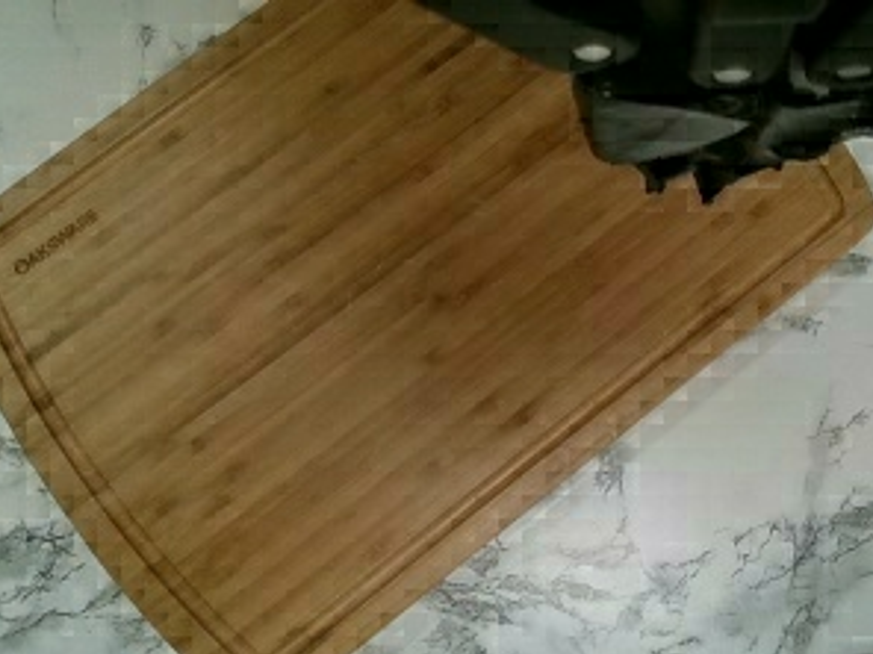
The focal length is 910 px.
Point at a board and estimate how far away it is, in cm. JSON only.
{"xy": [373, 340], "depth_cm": 45.1}
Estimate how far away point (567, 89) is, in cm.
47.3
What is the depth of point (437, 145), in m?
0.469
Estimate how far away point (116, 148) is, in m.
0.474
